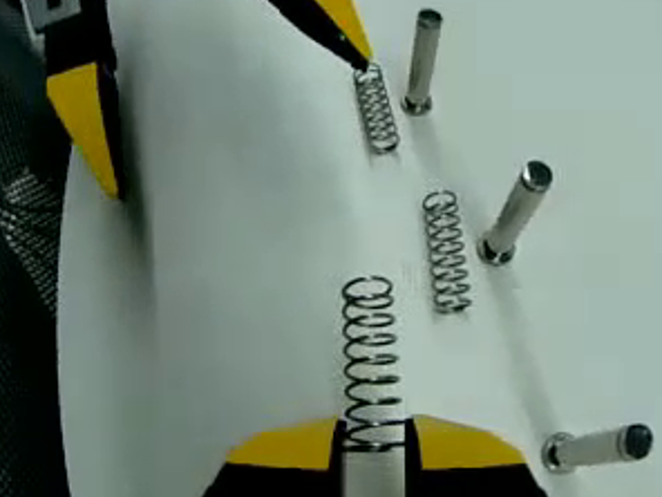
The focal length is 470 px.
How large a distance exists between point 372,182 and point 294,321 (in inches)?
2.94

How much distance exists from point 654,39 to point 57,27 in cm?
37.5

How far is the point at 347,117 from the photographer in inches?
9.26

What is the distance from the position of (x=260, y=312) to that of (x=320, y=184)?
0.07 m

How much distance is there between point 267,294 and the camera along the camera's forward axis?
195 millimetres

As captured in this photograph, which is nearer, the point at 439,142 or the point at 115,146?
the point at 115,146

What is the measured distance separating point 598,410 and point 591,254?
0.07 m

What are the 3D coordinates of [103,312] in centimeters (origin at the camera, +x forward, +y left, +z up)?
(19.3, 10.2, -3.0)

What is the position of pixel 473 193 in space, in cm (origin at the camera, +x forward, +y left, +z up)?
(21.2, -6.6, 2.5)

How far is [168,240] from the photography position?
0.21 meters

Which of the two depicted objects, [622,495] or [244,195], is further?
[244,195]

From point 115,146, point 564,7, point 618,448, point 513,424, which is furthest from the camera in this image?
point 564,7

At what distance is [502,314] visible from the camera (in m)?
0.19

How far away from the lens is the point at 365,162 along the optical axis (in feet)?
0.73

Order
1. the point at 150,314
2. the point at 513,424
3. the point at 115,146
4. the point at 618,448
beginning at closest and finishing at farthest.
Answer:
the point at 618,448 → the point at 115,146 → the point at 513,424 → the point at 150,314

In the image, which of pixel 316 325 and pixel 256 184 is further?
pixel 256 184

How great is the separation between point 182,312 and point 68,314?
0.192 feet

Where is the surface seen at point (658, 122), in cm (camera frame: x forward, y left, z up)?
(23.1, -20.0, 7.3)

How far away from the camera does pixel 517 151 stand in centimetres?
22.3

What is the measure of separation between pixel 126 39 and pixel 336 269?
0.723 ft

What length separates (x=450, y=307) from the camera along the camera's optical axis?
18.7 centimetres

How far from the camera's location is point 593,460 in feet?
0.41

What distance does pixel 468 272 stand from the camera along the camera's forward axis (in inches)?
7.67
